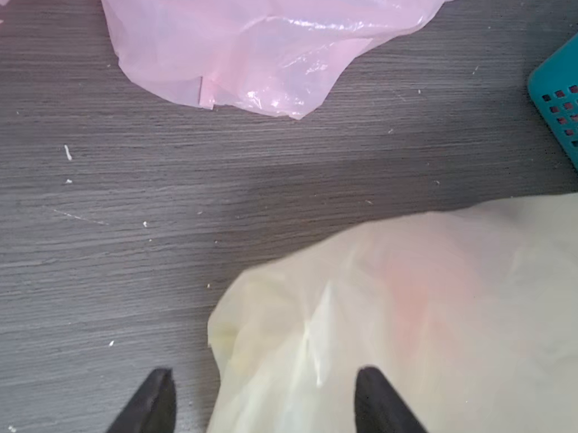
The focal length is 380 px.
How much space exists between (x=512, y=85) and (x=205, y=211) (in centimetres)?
28.1

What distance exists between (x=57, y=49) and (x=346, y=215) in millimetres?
230

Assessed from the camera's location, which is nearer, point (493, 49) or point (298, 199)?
point (298, 199)

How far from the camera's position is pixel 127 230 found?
24.2 cm

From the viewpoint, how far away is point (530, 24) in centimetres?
34.6

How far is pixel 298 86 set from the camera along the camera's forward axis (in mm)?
241

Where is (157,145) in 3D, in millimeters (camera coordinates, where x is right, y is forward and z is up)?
(-91, 249, 46)

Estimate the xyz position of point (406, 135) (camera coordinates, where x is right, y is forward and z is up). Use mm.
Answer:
(92, 303, 62)

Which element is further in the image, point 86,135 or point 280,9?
point 86,135

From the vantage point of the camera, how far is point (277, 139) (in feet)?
0.894

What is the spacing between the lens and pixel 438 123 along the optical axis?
312mm

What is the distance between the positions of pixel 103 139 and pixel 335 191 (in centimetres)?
16.8

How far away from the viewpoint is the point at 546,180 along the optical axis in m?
0.336

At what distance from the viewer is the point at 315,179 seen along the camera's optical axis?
0.279 metres

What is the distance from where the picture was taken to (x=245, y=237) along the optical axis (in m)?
0.263

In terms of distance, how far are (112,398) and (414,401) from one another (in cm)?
18.0

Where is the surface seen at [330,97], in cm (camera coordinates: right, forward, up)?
(3.1, 28.7, 8.7)

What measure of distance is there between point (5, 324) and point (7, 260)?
0.036m

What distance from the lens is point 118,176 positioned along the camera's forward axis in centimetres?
24.1

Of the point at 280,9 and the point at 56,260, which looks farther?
the point at 56,260

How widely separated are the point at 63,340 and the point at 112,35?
18.0cm

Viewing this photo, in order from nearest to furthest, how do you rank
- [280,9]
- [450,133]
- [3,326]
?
[280,9], [3,326], [450,133]

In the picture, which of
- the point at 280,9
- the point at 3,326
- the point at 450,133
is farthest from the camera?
the point at 450,133
